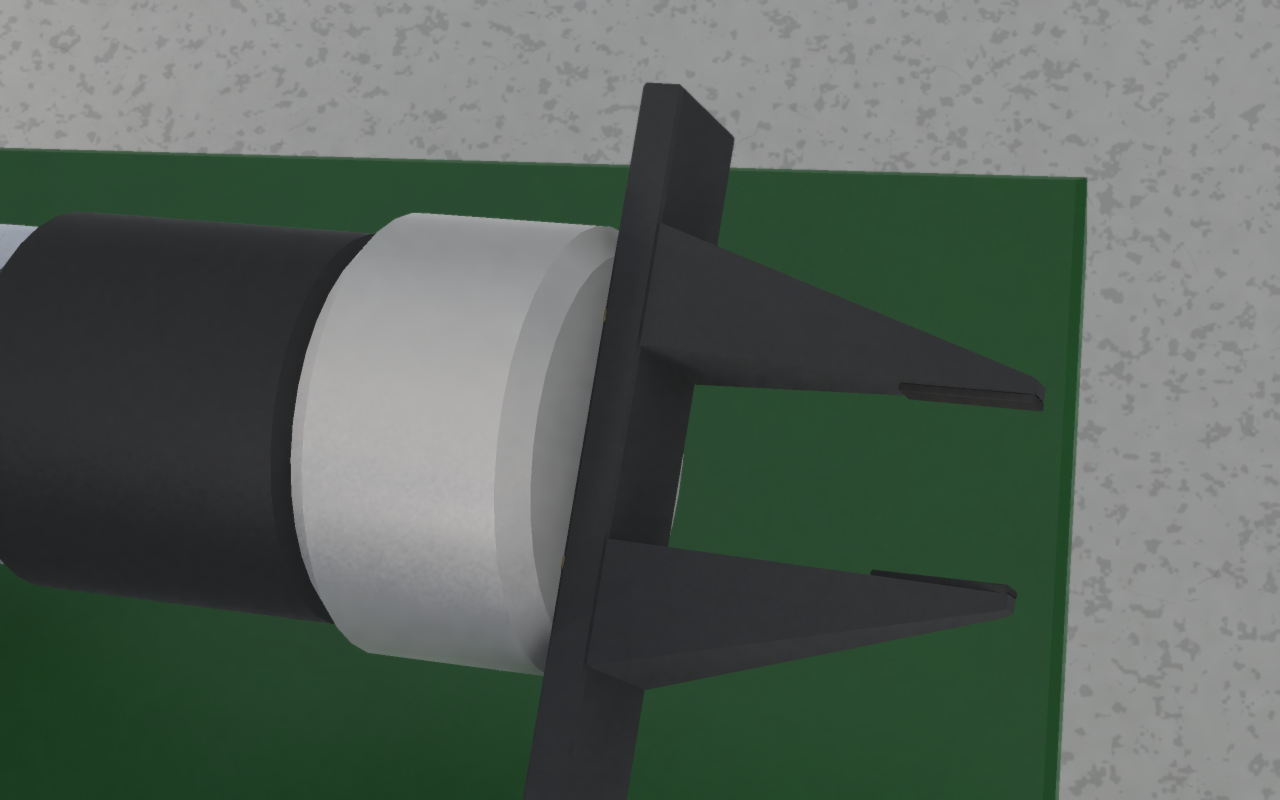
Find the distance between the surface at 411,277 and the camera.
About 40 centimeters
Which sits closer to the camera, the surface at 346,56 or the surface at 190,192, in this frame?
The surface at 190,192
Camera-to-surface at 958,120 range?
About 159 centimeters
